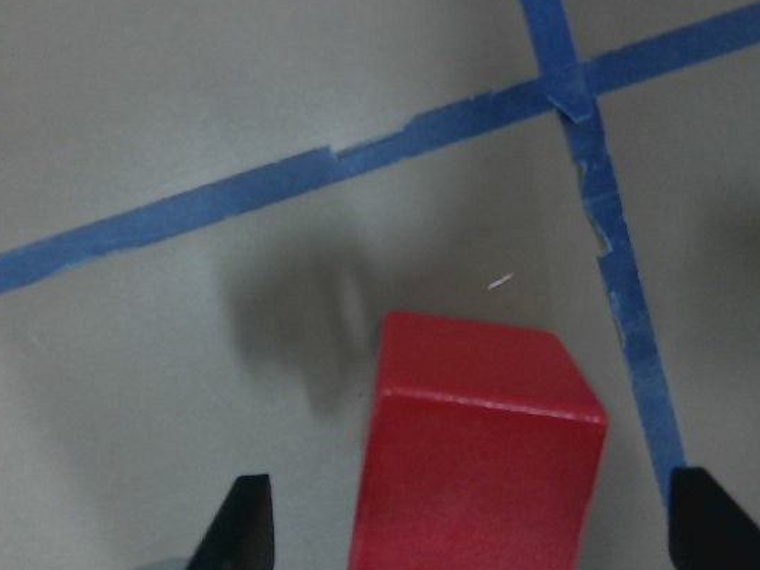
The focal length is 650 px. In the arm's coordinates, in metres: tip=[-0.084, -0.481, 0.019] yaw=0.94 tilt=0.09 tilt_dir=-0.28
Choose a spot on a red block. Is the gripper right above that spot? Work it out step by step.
Red block: pixel (476, 461)
Spot straight below the gripper: (465, 485)
Error right in the picture ≈ 0.000 m
Error up in the picture ≈ 0.019 m
Picture right, in the arm's axes = (cos(yaw), sin(yaw)) = (cos(0.94), sin(0.94)) = (0.590, 0.808)
Picture up, in the arm's axes = (-sin(yaw), cos(yaw)) = (-0.808, 0.590)
Move = error right × picture right + error up × picture up = 0.000 × (0.590, 0.808) + 0.019 × (-0.808, 0.590) = (-0.015, 0.011) m
New position = tip + move = (-0.084, -0.481) + (-0.015, 0.011) = (-0.099, -0.470) m
Distance to move = √((-0.015)² + 0.011²) = 0.019 m
Lined up (within 0.02 m)? 0.019 < 0.02, so yes
